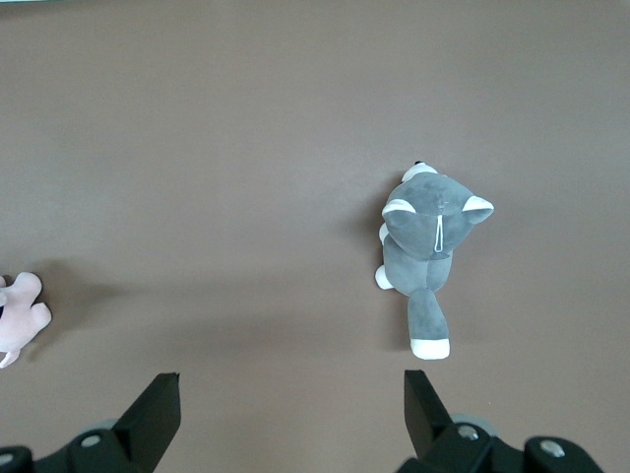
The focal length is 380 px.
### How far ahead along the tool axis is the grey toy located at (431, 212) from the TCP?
The grey toy located at (431, 212) is 12.3 inches ahead.

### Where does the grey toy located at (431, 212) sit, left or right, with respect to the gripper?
Pretty sure it's right.

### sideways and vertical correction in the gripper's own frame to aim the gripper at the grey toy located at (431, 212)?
The in-plane displacement from the gripper axis to the grey toy located at (431, 212) amounts to 6.1 inches right and 2.2 inches up.

